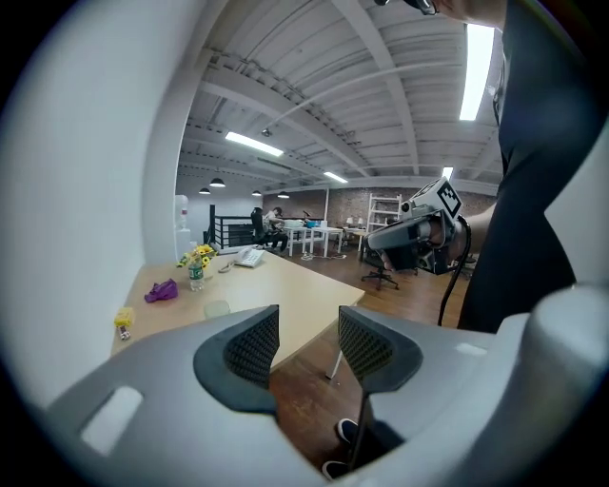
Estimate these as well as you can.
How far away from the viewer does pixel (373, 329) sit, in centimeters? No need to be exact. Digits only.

6

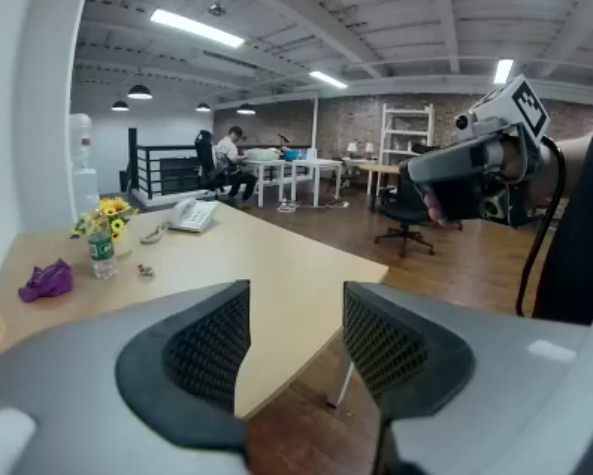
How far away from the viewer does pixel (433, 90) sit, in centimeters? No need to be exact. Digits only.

359

